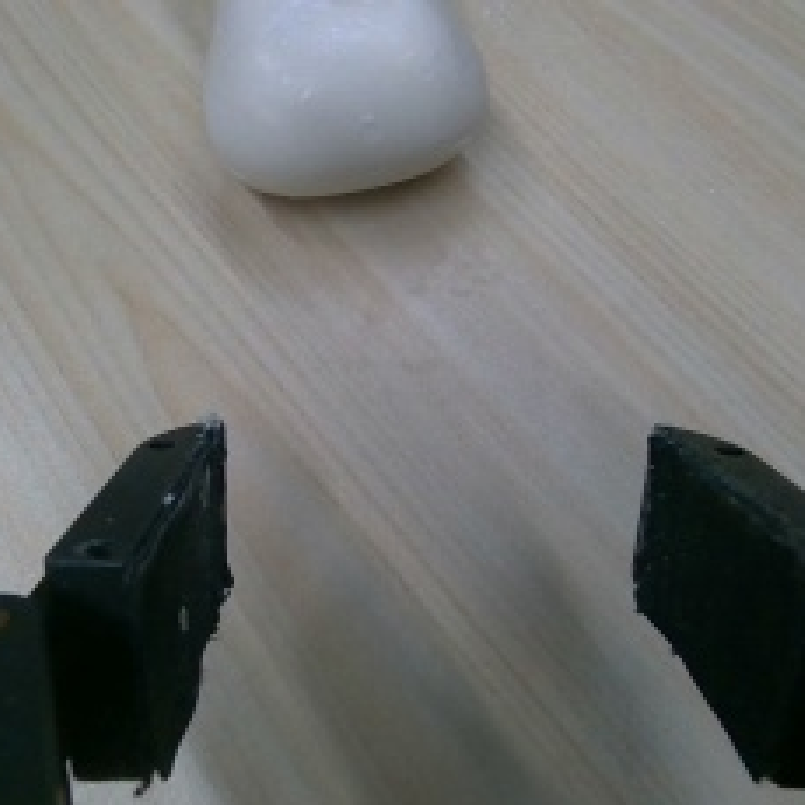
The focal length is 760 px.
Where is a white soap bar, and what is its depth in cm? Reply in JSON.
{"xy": [348, 92], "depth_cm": 12.8}
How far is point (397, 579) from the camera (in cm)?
13.0
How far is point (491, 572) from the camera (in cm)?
13.0
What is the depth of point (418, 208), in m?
0.154
